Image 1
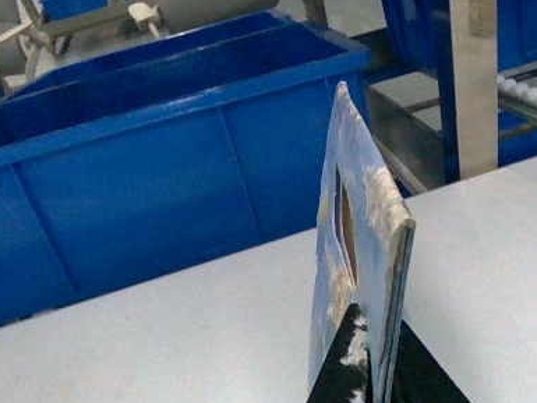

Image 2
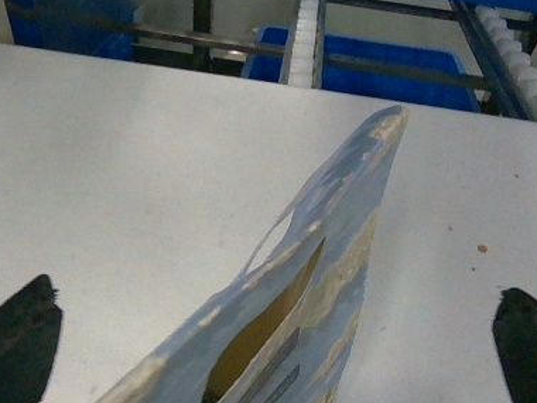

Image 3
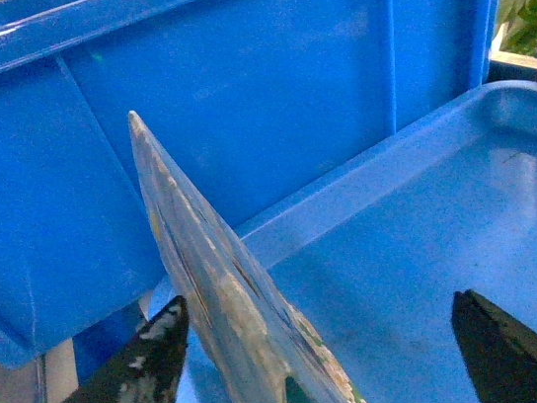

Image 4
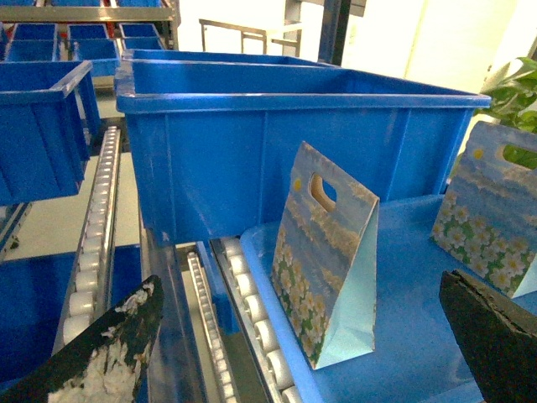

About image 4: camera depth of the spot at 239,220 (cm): 41
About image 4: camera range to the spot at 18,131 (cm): 48
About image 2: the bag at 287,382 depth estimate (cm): 15
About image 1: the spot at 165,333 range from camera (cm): 45
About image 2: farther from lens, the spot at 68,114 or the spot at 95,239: spot at 68,114
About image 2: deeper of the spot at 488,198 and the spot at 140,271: spot at 488,198
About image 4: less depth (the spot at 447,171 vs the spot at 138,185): spot at 138,185
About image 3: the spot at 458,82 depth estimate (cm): 33
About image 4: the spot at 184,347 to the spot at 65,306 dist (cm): 16
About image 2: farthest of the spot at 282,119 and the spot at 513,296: spot at 282,119
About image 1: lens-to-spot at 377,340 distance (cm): 8
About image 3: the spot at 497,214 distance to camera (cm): 26
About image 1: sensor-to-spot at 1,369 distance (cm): 47
